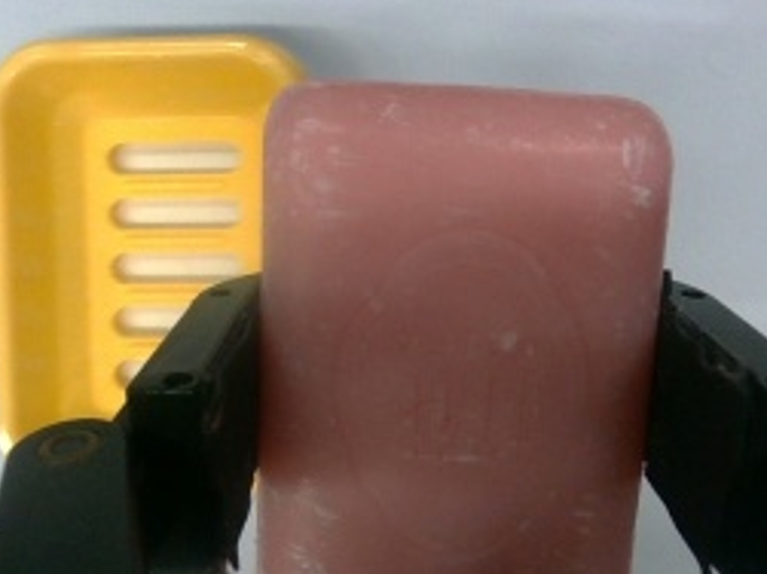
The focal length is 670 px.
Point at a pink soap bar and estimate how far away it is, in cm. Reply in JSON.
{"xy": [459, 288], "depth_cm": 8.1}
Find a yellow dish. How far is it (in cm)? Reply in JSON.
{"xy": [123, 117], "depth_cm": 20.6}
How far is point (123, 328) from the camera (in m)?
0.212
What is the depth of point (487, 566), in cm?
8.7
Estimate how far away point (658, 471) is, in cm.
8.6
